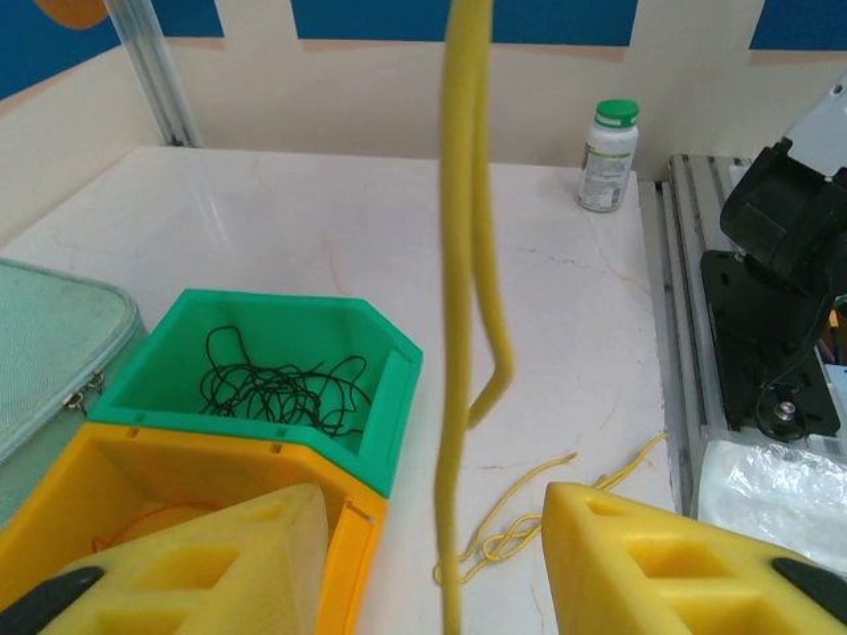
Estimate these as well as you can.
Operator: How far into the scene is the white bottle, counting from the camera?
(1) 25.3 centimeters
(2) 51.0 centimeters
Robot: (2) 51.0 centimeters
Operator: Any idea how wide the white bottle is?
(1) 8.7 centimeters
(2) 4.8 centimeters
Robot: (2) 4.8 centimeters
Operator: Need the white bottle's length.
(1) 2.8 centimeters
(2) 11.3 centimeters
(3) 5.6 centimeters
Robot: (2) 11.3 centimeters
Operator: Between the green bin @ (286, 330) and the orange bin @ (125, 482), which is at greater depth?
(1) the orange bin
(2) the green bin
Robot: (2) the green bin
